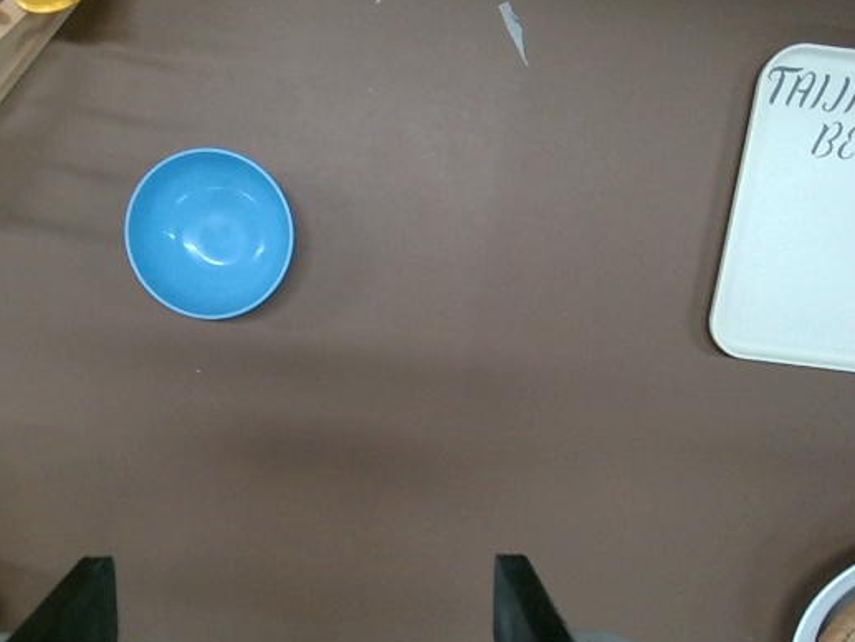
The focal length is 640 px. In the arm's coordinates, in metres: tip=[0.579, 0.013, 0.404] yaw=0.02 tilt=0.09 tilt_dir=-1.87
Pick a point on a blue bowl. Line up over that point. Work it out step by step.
Blue bowl: pixel (209, 235)
Where the gripper would land: (349, 316)
Error right in the image ≈ -0.117 m
Error up in the image ≈ 0.073 m
Image right, in the arm's axes = (cos(yaw), sin(yaw)) = (cos(0.02), sin(0.02)) = (1.000, 0.020)
Image up, in the arm's axes = (-sin(yaw), cos(yaw)) = (-0.020, 1.000)
Move = error right · image right + error up · image up = -0.117 · (1.000, 0.020) + 0.073 · (-0.020, 1.000) = (-0.118, 0.071) m
Goal = tip + move = (0.579, 0.013) + (-0.118, 0.071) = (0.461, 0.084) m
Length of the move = √((-0.118)² + 0.071²) = 0.138 m
Lined up before the move (within 0.02 m)? 0.138 ≥ 0.02, so no
